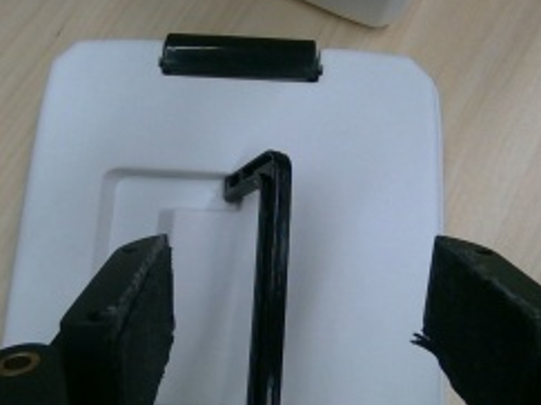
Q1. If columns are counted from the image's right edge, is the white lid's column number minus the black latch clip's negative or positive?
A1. negative

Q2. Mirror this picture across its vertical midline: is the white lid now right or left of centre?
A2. left

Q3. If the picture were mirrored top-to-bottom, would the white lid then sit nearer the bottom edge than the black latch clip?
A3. no

